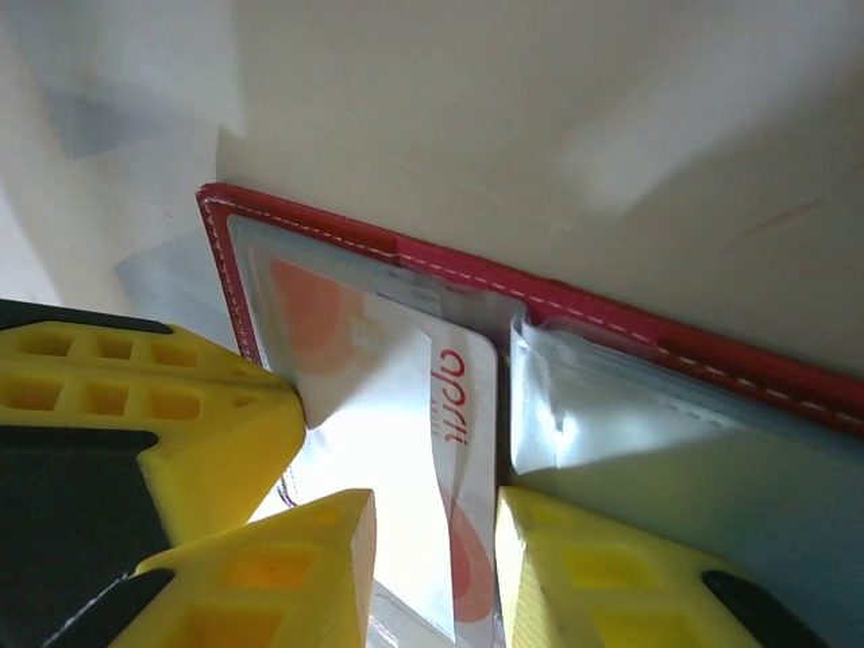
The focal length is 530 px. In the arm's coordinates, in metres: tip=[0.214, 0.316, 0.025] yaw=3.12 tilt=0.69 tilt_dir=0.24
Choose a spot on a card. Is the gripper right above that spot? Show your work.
Card: pixel (407, 459)
Spot straight below the gripper: (460, 488)
Offset right in the image ≈ -0.013 m
Offset up in the image ≈ -0.002 m
Image right, in the arm's axes = (cos(yaw), sin(yaw)) = (cos(3.12), sin(3.12)) = (-1.000, 0.022)
Image up, in the arm's axes = (-sin(yaw), cos(yaw)) = (-0.022, -1.000)
Move = offset right × image right + offset up × image up = -0.013 × (-1.000, 0.022) + (-0.002) × (-0.022, -1.000) = (0.013, 0.002) m
New position = tip + move = (0.214, 0.316) + (0.013, 0.002) = (0.227, 0.318) m
Length of the move = √(0.013² + 0.002²) = 0.013 m
Lined up (within 0.02 m)? 0.013 < 0.02, so yes
